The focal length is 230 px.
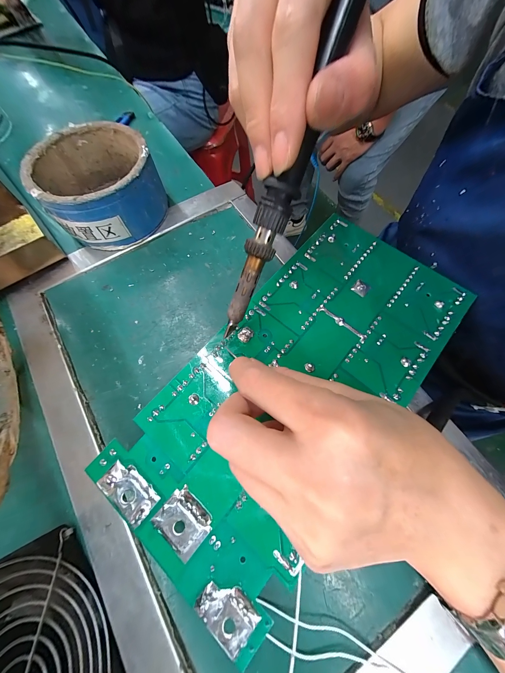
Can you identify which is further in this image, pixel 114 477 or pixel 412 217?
pixel 412 217

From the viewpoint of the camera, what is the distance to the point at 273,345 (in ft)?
0.578

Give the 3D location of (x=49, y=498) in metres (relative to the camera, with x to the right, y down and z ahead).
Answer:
(-0.160, 0.128, 0.180)

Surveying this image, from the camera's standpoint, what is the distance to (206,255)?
0.879 feet

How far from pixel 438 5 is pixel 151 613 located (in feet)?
1.639

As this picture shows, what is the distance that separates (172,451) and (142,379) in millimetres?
94

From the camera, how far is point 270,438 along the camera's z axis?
88 millimetres

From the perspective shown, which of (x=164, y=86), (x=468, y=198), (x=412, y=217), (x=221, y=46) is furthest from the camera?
(x=164, y=86)

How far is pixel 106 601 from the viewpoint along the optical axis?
0.522ft

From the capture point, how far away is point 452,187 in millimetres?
183

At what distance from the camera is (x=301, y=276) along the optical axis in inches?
7.70

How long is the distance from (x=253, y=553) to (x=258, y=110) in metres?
0.232

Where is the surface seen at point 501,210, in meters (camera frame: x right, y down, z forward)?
(0.167, -0.085, 0.153)

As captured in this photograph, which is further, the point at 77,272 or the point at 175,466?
the point at 77,272

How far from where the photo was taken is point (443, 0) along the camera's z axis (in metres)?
0.176

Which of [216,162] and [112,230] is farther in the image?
[216,162]

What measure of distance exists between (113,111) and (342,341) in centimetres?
52.0

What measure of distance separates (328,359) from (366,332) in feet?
0.124

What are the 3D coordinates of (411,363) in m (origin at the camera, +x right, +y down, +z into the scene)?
(0.118, 0.020, 0.169)

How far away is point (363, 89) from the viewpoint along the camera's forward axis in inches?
3.82

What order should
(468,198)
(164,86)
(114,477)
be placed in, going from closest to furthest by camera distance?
1. (114,477)
2. (468,198)
3. (164,86)

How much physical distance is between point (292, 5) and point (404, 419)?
16.6cm

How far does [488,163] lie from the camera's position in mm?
157
